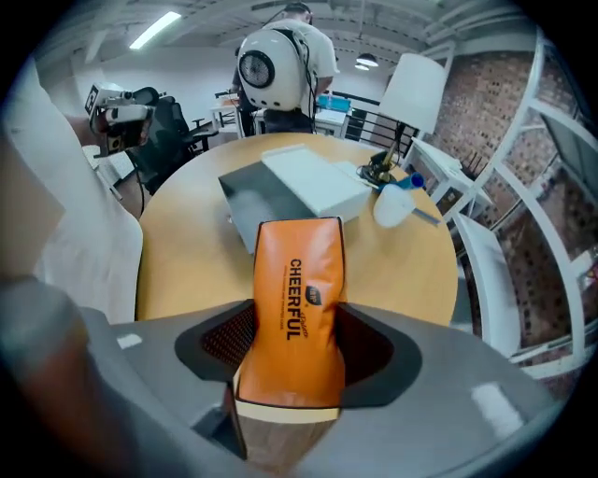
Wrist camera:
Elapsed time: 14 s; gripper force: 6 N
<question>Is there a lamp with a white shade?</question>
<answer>Yes, there is.</answer>
<question>Estimate how far from the lens the spot at column 386, row 227 is. Answer in a sentence.</question>
<answer>The depth of the spot at column 386, row 227 is 30.0 centimeters.</answer>
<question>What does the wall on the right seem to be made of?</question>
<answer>It seems to be made of brick.</answer>
<question>Let me know the depth of the spot at column 298, row 257. Answer in a sentence.</question>
<answer>Seen from the camera, the spot at column 298, row 257 lies at a depth of 9.4 centimeters.</answer>
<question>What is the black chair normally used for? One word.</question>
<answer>Sitting</answer>
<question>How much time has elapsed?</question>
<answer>14 seconds</answer>
<question>Which has more distance from the camera: the spot at pixel column 297, row 317 or the box at pixel column 300, row 191? Answer in a sentence.</question>
<answer>Ranking the box at pixel column 300, row 191 and the spot at pixel column 297, row 317 by depth, the farther comes out as the box.</answer>
<question>Which one is closer to the lens, the spot at column 423, row 229 or the spot at column 249, row 330, in this image? Answer in a sentence.</question>
<answer>Checking the spot at column 423, row 229 against the spot at column 249, row 330, the one with less depth is the spot at column 249, row 330.</answer>
